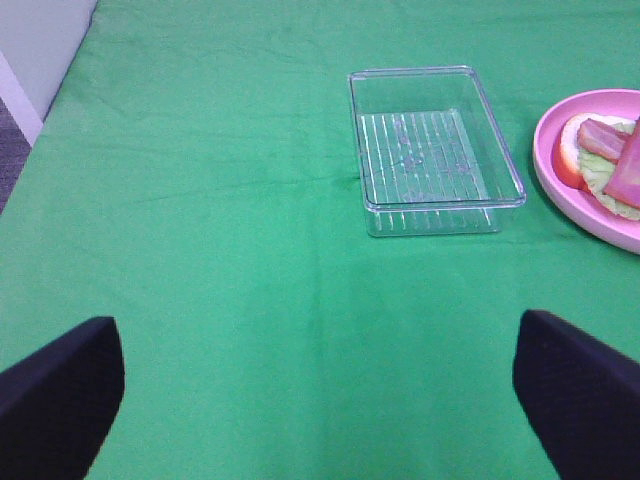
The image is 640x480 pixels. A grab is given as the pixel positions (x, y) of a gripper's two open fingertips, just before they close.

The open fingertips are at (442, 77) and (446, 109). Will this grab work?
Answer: Yes

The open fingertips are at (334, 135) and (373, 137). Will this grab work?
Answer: Yes

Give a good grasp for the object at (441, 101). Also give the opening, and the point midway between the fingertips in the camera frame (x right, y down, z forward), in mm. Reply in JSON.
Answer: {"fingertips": [[334, 143], [375, 151]], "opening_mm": 43, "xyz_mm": [38, -72, 505]}

